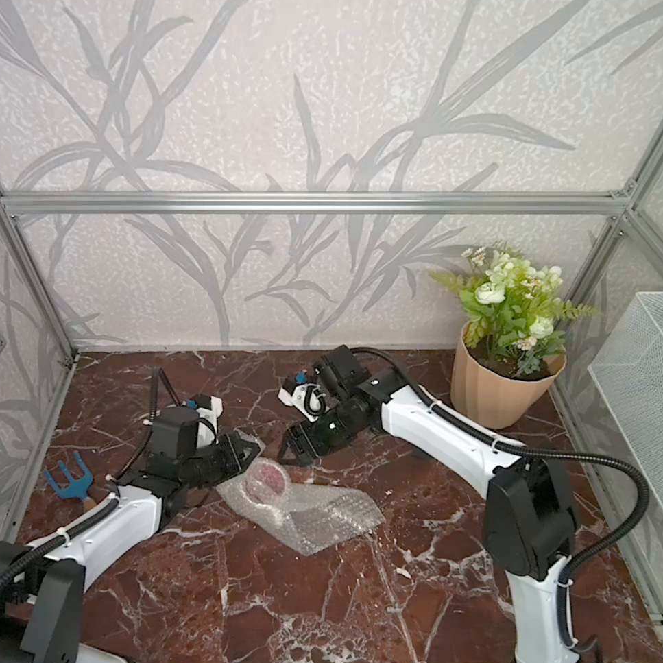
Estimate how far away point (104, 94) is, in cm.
83.4
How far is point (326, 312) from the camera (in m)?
1.193
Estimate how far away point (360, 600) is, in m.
0.860
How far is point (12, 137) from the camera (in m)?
0.883
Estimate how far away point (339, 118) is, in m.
0.869
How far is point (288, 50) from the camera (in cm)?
78.8
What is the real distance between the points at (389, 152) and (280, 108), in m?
0.212
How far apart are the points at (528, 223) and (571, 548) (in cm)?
71.0
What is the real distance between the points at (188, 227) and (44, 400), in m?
0.534
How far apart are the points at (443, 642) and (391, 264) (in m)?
0.737
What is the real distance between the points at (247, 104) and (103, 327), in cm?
62.1
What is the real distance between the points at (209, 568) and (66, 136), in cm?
79.9
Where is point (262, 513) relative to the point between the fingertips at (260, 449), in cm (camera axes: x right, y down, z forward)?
0.5, 11.4, 0.5
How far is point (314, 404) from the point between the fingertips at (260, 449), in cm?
13.1
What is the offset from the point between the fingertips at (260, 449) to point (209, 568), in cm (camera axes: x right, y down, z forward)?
-9.0, 21.2, 1.1
